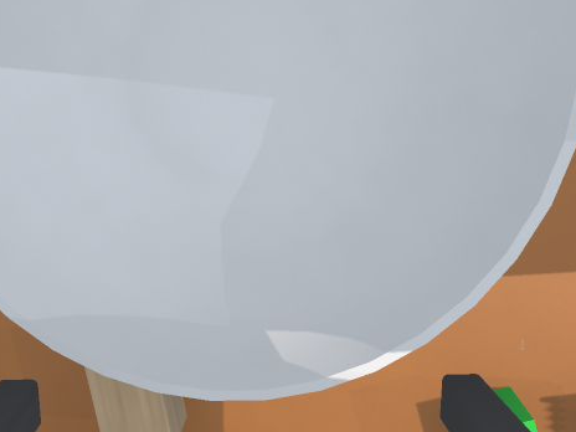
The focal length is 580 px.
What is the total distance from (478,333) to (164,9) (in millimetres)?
146

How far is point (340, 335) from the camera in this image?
0.529 feet

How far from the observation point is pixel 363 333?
159 millimetres

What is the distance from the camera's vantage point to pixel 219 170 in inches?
7.35

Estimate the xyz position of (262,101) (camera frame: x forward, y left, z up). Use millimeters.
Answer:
(182, 8, 36)

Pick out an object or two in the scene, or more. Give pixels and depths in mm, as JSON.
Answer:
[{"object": "bowl", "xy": [235, 137], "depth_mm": 185}, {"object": "block", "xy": [134, 416], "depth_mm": 185}]

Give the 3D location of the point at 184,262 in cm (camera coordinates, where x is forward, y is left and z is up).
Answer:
(18.2, 3.3, -1.5)

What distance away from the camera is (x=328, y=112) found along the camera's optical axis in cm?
18.2

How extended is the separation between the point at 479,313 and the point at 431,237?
48 millimetres

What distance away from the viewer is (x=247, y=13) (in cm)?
17.8

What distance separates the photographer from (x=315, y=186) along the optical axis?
0.186m

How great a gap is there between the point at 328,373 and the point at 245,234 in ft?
0.182

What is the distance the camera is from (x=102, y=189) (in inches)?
7.18

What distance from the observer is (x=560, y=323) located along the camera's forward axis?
196 millimetres
